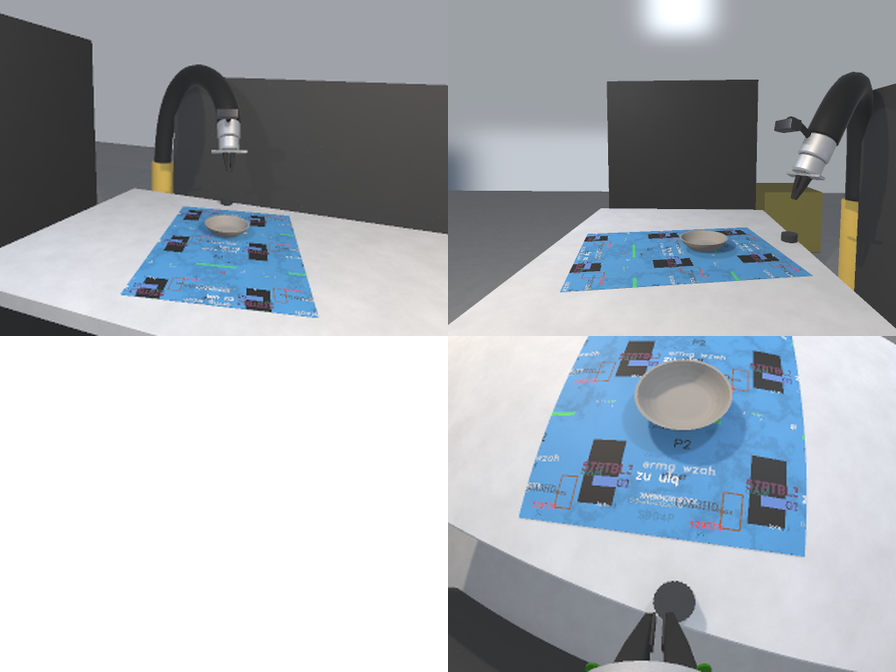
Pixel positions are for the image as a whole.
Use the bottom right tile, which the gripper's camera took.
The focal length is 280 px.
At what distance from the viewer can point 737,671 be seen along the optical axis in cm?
72.6

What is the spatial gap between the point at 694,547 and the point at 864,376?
337mm

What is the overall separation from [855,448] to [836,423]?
0.036m

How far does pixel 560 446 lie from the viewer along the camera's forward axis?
0.276 metres

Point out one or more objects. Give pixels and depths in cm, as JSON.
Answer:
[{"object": "cap", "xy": [674, 600], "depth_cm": 20.7}, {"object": "bowl", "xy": [683, 395], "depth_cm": 28.2}]

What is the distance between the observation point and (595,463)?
0.266 m

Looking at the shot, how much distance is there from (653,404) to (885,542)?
28.1cm

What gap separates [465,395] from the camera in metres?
0.328

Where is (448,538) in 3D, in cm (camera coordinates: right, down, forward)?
(-97.6, 11.6, 92.6)

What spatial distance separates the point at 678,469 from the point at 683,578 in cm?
10.1

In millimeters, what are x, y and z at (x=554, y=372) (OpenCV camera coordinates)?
(-154, -178, 317)

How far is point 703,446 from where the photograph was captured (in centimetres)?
26.5

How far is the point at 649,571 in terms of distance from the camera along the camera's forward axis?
0.757 ft

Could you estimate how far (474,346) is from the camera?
1.226 feet

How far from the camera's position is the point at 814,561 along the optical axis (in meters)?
0.225
